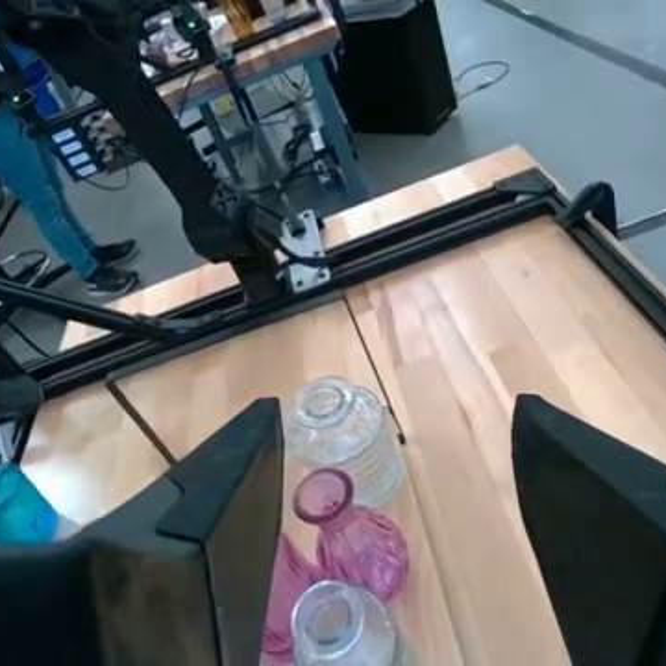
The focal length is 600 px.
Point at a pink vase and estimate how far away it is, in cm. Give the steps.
Position in the image: (359, 542)
Edge pixels: (320, 565), (376, 511)
Span in pixels = sqrt((376 - 320)^2 + (565 - 511)^2) = 78 px
Actual span ≈ 4.9 cm
Distance = focal length * actual span / span in pixels = 600 * 4.9 / 78 = 37.7 cm
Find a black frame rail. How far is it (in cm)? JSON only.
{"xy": [524, 197], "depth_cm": 73.9}
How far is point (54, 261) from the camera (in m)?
2.882
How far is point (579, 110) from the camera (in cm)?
251.3
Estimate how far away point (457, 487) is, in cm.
50.0
